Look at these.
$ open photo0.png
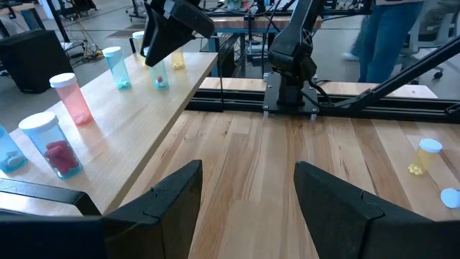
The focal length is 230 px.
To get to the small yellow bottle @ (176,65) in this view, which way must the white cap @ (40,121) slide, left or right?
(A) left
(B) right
B

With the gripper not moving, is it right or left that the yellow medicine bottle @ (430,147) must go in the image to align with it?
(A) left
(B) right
A

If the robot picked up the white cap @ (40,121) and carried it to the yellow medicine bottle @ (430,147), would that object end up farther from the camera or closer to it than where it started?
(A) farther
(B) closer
A

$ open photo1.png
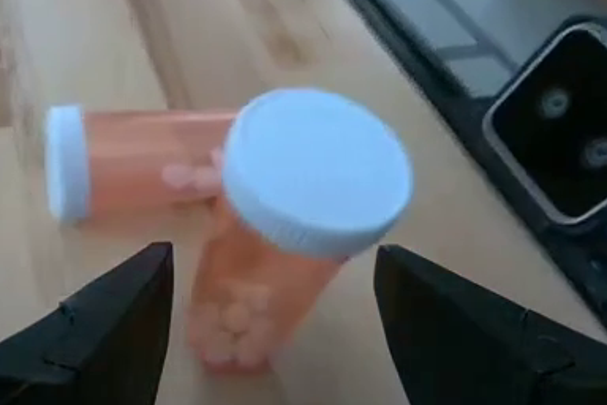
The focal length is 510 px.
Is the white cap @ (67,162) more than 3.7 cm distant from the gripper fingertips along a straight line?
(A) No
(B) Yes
B

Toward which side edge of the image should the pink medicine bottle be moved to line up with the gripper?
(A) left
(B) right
B

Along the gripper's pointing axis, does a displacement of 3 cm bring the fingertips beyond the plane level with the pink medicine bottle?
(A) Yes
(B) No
A

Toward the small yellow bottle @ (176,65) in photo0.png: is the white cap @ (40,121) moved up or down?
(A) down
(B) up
B

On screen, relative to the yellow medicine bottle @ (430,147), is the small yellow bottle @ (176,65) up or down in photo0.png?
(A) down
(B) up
B

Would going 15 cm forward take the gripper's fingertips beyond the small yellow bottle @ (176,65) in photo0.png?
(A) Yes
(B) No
B

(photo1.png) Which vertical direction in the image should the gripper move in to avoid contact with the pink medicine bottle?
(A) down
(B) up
A

